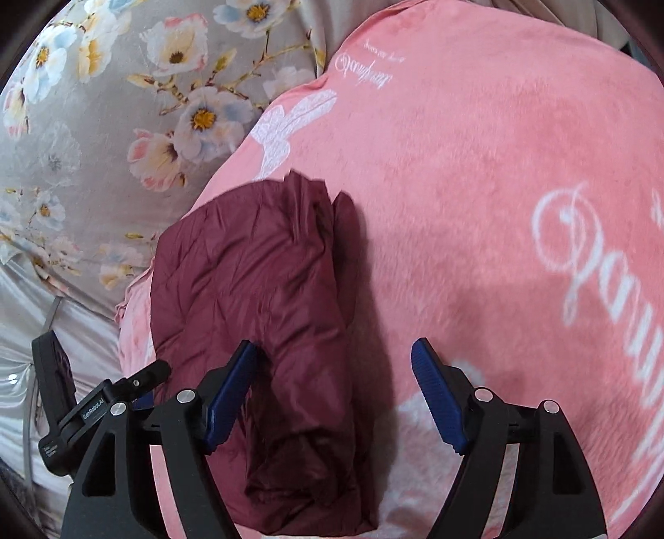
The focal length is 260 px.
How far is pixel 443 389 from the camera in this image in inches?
3.06

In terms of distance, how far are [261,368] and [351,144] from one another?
0.24 m

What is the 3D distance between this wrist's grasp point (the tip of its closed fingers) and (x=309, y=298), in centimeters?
3.0

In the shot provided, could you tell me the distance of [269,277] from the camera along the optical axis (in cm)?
15.2

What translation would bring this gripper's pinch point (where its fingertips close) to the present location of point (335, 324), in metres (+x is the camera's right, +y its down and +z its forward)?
(0.000, -0.013, 0.001)

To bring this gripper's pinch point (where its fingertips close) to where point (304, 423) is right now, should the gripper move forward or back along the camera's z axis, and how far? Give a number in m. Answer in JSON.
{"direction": "back", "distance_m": 0.028}

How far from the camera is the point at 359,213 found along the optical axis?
199 millimetres

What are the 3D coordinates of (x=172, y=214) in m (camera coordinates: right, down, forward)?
(-0.514, -0.202, 0.683)

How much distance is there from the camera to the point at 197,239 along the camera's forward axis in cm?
20.2

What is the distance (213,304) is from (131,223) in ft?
2.47

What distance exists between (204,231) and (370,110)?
0.24m

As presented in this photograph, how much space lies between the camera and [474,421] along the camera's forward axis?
6.2cm

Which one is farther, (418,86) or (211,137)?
(211,137)

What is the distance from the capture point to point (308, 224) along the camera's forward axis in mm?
162

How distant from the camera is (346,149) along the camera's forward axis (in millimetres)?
259

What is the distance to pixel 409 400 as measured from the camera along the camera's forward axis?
11.4 cm

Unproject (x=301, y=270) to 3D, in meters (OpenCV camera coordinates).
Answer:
(-0.018, -0.005, 0.143)

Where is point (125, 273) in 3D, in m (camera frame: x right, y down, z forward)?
(-0.824, -0.019, 0.771)

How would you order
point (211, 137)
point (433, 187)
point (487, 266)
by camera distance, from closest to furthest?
1. point (487, 266)
2. point (433, 187)
3. point (211, 137)

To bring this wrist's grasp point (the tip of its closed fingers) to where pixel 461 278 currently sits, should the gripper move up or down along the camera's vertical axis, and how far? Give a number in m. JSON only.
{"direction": "up", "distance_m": 0.036}

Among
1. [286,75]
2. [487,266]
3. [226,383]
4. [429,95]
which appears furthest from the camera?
[286,75]

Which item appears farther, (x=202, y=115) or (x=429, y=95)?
(x=202, y=115)

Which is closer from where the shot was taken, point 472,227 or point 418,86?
point 472,227

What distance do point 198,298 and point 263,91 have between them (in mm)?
563

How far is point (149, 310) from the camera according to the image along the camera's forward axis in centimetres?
69.2

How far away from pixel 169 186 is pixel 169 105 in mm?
252

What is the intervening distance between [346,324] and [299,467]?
0.09 metres
